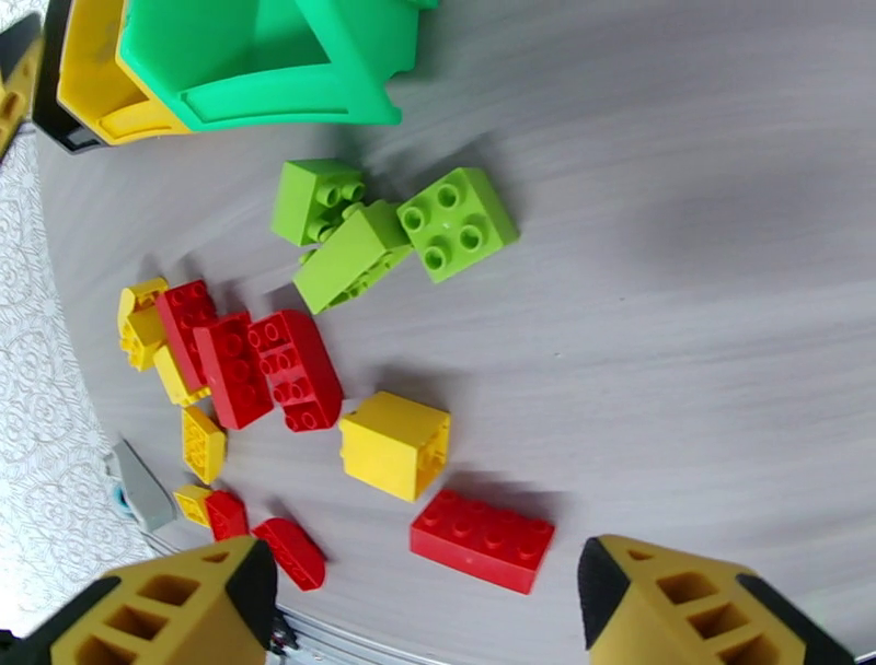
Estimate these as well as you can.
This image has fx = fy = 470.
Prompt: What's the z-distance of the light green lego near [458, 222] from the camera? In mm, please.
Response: 156 mm.

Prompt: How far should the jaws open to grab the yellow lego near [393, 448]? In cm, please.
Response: 5.2 cm.

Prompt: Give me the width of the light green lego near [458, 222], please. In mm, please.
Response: 35 mm.

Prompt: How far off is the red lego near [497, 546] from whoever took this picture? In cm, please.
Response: 18.8 cm.

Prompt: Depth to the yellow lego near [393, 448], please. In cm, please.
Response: 18.8 cm.

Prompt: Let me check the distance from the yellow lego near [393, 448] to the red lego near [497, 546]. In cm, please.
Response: 6.4 cm.

